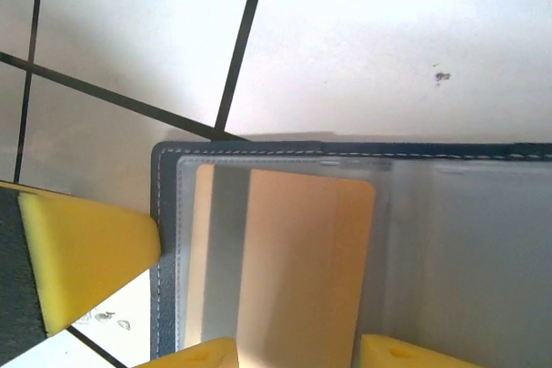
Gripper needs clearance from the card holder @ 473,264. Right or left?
left
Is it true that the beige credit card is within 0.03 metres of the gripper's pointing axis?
Yep.
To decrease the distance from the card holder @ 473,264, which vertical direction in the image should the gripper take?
up
